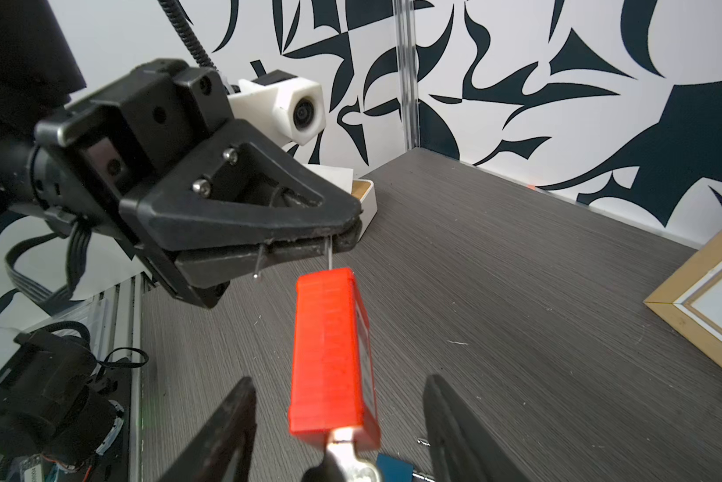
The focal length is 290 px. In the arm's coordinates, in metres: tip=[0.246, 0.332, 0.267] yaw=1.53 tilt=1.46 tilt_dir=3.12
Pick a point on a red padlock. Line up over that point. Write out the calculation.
Red padlock: at (326, 356)
Where the gripper would land: (338, 390)
Gap right in the image ≈ 0.001 m
Gap up in the image ≈ -0.002 m
Image right, in the arm's axes = (cos(yaw), sin(yaw)) = (cos(1.53), sin(1.53)) = (0.041, 0.999)
Image up, in the arm's axes = (-sin(yaw), cos(yaw)) = (-0.999, 0.041)
Move = gap right · image right + gap up · image up = 0.001 · (0.041, 0.999) + (-0.002) · (-0.999, 0.041) = (0.002, 0.001) m
Target = tip + move = (0.246, 0.332) + (0.002, 0.001) = (0.248, 0.333) m
Distance to move = √(0.002² + 0.001²) = 0.002 m
Lined up before the move (within 0.02 m)? 0.002 < 0.02, so yes
